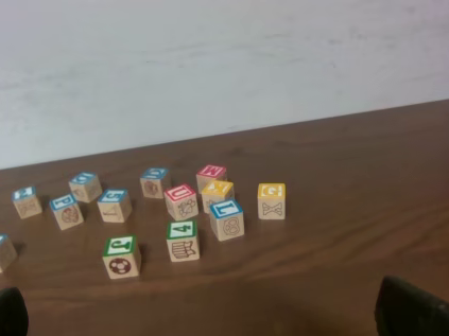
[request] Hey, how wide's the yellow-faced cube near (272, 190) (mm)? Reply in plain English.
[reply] The real-world width of the yellow-faced cube near (272, 190) is close to 29 millimeters.
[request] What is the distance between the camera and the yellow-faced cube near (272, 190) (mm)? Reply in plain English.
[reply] Measured from the camera, the yellow-faced cube near (272, 190) is 392 millimeters away.
